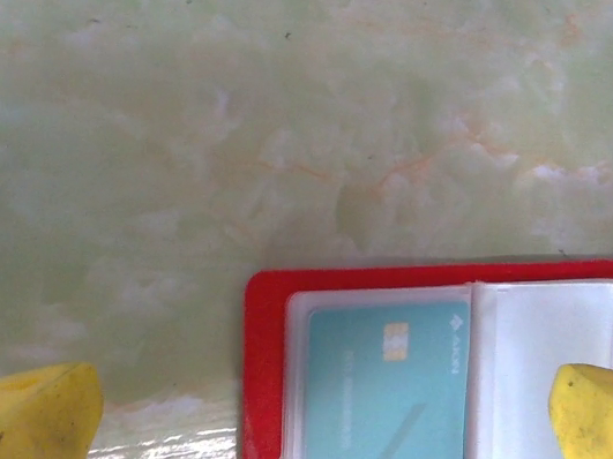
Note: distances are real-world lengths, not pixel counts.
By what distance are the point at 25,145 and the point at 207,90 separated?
0.151 ft

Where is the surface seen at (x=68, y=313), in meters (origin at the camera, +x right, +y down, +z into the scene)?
(-0.058, 0.020, 0.112)

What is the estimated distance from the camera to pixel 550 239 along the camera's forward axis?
16.9 cm

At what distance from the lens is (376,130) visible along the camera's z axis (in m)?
0.142

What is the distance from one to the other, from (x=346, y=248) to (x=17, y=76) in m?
0.096

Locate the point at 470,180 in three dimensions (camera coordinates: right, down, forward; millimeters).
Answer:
(57, -17, 155)

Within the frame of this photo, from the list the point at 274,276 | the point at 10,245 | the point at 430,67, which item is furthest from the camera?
the point at 430,67

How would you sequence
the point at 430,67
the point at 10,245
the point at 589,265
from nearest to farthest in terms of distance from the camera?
1. the point at 10,245
2. the point at 430,67
3. the point at 589,265

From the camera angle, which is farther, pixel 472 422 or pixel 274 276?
pixel 472 422

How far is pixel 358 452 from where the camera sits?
0.133 metres

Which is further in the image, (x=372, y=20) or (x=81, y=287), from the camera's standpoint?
(x=372, y=20)

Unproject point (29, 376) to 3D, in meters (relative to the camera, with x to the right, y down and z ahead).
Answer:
(-0.051, 0.027, 0.085)

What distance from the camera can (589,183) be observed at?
0.578 ft

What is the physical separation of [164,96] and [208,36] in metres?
0.021

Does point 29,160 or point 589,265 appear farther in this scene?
point 589,265

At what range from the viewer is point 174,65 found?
0.393ft

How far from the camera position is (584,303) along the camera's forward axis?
0.544ft

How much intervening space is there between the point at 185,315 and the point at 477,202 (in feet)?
0.339

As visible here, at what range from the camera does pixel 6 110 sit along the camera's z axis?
0.349ft

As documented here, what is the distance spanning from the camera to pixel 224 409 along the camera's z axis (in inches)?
4.95

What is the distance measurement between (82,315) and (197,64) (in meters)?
0.071

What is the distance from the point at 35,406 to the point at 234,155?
2.94 inches

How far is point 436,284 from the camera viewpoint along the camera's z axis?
0.474ft
